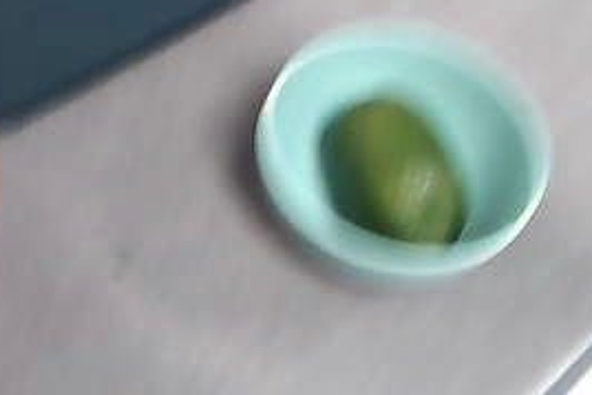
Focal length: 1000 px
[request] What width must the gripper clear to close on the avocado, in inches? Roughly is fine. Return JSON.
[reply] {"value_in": 2}
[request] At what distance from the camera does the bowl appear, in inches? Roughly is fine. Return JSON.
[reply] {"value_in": 18}
